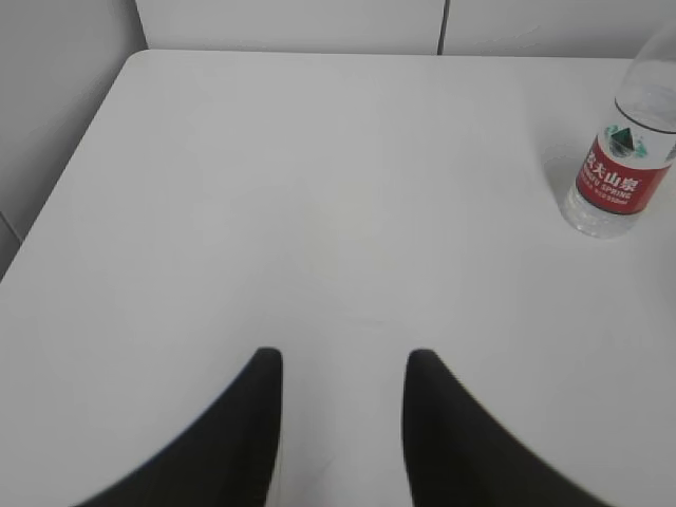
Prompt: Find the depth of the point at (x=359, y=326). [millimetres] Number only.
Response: 421

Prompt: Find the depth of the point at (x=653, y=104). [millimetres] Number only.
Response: 397

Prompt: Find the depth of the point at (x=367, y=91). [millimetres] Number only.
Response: 665

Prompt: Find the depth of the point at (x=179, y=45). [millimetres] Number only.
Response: 727

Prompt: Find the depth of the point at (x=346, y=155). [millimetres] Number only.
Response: 574

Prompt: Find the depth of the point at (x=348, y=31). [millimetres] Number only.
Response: 704

